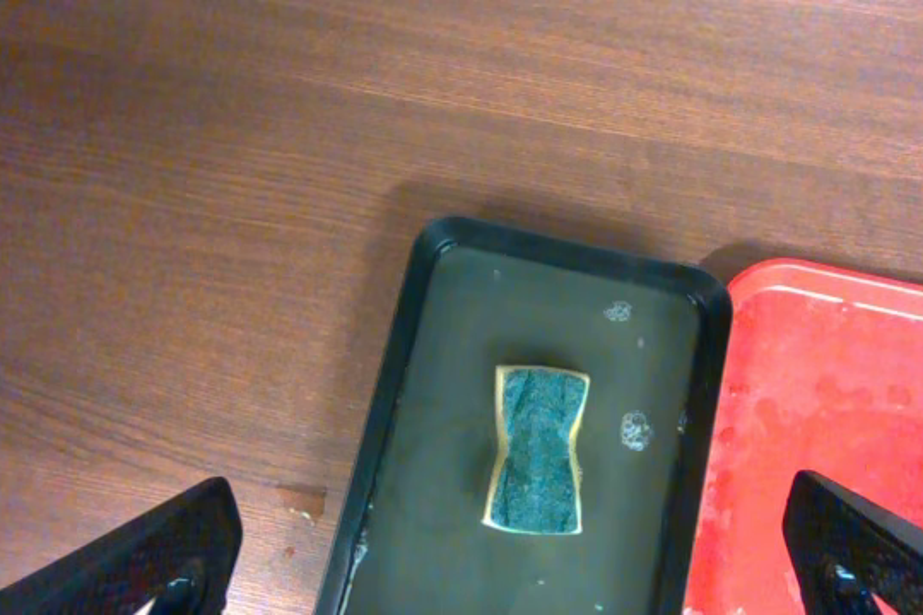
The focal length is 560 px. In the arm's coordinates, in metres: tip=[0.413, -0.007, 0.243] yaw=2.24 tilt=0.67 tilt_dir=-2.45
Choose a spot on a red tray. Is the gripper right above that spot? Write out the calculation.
Red tray: pixel (893, 390)
Spot straight below the gripper: (519, 450)
Error right in the image ≈ 0.234 m
Error up in the image ≈ 0.037 m
Image right, in the arm's axes = (cos(yaw), sin(yaw)) = (cos(2.24), sin(2.24)) = (-0.620, 0.784)
Image up, in the arm's axes = (-sin(yaw), cos(yaw)) = (-0.784, -0.620)
Move = error right × image right + error up × image up = 0.234 × (-0.620, 0.784) + 0.037 × (-0.784, -0.620) = (-0.174, 0.161) m
New position = tip + move = (0.413, -0.007) + (-0.174, 0.161) = (0.239, 0.154) m
Length of the move = √((-0.174)² + 0.161²) = 0.237 m
Lined up (within 0.02 m)? 0.237 ≥ 0.02, so no
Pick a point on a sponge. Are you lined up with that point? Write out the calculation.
Sponge: pixel (532, 506)
Spot straight below the gripper: (519, 450)
Error right in the image ≈ 0.007 m
Error up in the image ≈ -0.030 m
Image right, in the arm's axes = (cos(yaw), sin(yaw)) = (cos(2.24), sin(2.24)) = (-0.620, 0.784)
Image up, in the arm's axes = (-sin(yaw), cos(yaw)) = (-0.784, -0.620)
Move = error right × image right + error up × image up = 0.007 × (-0.620, 0.784) + (-0.030) × (-0.784, -0.620) = (0.019, 0.024) m
New position = tip + move = (0.413, -0.007) + (0.019, 0.024) = (0.432, 0.017) m
Length of the move = √(0.019² + 0.024²) = 0.031 m
Lined up (within 0.02 m)? 0.031 ≥ 0.02, so no
